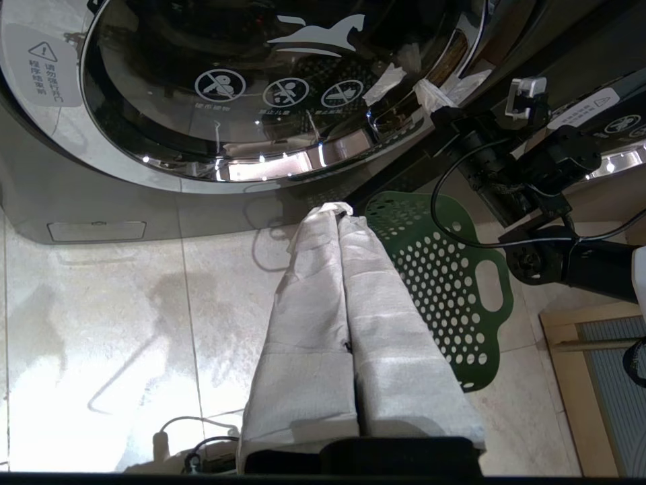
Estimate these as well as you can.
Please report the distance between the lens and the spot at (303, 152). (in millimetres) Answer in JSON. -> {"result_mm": 697}
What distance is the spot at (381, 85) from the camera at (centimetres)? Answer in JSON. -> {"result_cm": 57.5}
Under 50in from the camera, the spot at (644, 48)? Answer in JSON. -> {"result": true}
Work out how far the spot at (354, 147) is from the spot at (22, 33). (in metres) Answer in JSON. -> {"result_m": 0.478}
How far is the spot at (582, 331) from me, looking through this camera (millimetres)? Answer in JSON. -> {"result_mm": 1236}
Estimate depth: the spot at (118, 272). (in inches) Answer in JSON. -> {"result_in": 35.8}
